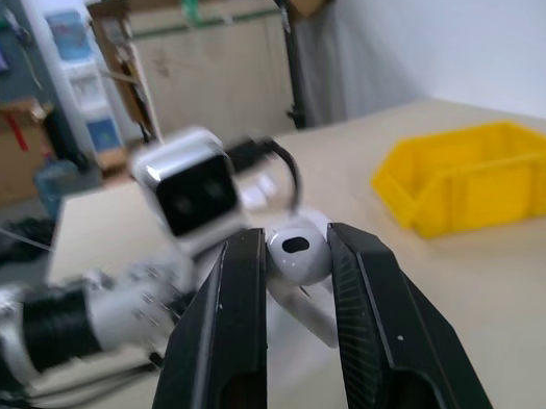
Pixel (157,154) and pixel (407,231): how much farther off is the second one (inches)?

9.2 inches

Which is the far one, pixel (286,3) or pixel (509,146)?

Pixel (286,3)

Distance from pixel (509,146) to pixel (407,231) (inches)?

8.0 inches

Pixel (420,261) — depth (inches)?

15.9 inches

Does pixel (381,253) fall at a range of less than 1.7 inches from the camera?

Nope

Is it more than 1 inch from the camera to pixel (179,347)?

Yep

